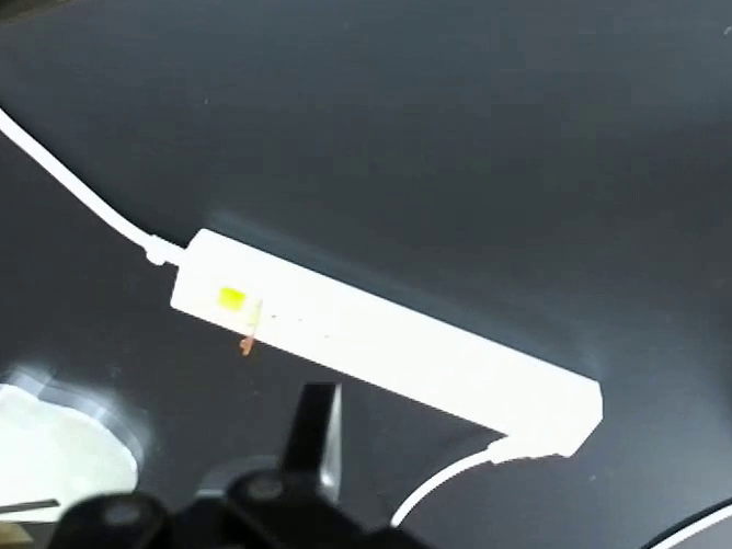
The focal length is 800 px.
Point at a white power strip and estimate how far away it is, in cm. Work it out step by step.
Pixel: (294, 310)
Edge pixels: (179, 271), (591, 432)
Size in pixels = sqrt((591 - 179)^2 + (432 - 271)^2) = 442 px
True size: about 32.6 cm
Depth = focal length * true size / size in pixels = 800 * 32.6 / 442 = 59.0 cm
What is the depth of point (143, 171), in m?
0.558
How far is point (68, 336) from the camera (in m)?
0.666
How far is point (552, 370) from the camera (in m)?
0.615
